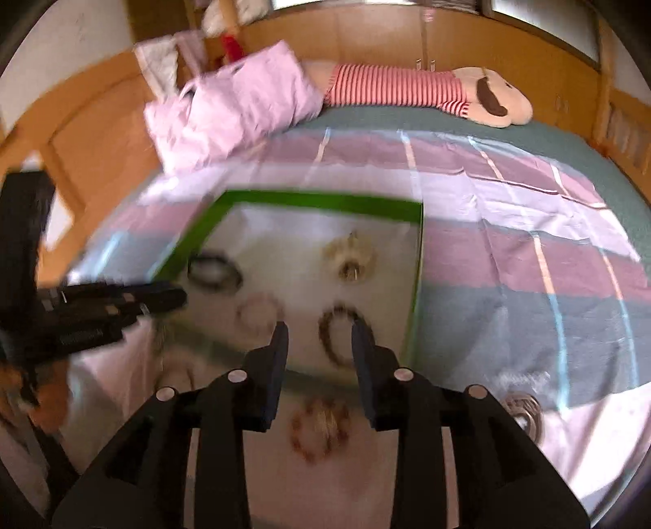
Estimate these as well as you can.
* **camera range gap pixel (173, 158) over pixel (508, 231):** 25 cm
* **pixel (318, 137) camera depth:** 60 cm
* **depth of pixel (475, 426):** 5 cm
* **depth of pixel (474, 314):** 23 cm
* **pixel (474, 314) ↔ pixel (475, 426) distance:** 22 cm
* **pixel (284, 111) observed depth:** 63 cm
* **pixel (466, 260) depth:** 28 cm
